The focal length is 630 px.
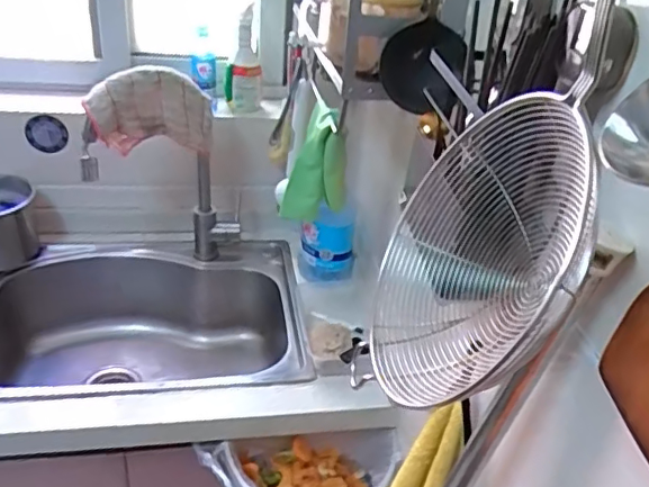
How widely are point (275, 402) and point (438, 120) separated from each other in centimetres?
58.1

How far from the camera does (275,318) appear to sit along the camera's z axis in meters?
1.289

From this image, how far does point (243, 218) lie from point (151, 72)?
1.420ft

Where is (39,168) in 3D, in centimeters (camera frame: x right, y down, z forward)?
(-54.3, -14.4, 121.3)

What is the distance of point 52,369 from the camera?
1249 millimetres

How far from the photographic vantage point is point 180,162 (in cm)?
117.8

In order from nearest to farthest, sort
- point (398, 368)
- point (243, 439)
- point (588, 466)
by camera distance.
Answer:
point (398, 368) < point (588, 466) < point (243, 439)

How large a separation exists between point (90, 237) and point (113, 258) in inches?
2.33

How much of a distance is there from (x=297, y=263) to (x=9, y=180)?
57.3cm

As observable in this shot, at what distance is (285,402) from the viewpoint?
0.997 meters

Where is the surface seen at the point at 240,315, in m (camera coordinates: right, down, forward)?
(-0.174, 0.149, 1.299)

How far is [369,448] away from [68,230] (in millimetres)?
736

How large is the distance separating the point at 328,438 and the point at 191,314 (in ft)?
1.357

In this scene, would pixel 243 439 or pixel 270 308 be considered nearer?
pixel 243 439

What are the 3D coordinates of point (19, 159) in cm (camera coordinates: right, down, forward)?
(-57.6, -15.9, 120.2)

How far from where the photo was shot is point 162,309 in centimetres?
130.2

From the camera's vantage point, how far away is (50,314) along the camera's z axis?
50.17 inches

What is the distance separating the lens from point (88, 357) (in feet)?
4.209

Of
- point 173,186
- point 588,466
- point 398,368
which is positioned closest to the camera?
point 398,368

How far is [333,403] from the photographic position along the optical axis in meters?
0.979

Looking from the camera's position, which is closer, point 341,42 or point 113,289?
point 341,42

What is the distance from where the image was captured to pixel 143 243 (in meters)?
1.279
